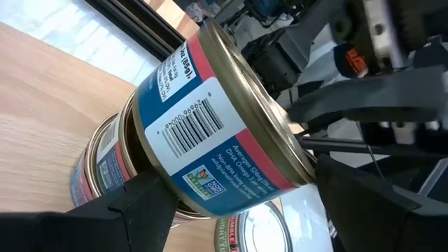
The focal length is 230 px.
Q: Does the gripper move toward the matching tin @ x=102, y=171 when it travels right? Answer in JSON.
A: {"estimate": false}
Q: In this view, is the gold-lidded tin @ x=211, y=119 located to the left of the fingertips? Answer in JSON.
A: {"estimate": true}
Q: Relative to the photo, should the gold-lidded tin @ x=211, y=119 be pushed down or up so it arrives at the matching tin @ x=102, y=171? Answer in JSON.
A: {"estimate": "down"}
